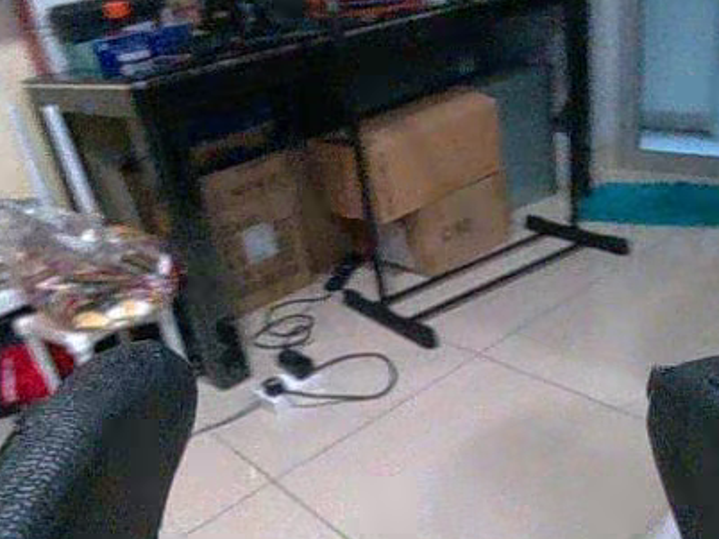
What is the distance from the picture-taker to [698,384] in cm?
8.8

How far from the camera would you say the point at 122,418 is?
0.076 metres

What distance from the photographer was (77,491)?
66mm

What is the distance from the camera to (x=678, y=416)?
0.299ft

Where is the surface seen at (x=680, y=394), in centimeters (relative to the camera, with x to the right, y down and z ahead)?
(4.1, 1.6, 9.1)

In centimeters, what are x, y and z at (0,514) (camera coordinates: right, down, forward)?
(-3.0, 2.1, 6.1)

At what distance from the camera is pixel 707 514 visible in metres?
0.084

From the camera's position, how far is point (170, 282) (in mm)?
1545

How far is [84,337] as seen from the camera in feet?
4.822

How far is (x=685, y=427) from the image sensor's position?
0.089 metres

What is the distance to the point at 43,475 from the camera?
65 mm

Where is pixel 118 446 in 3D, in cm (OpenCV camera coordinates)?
(-2.5, 1.9, 7.5)
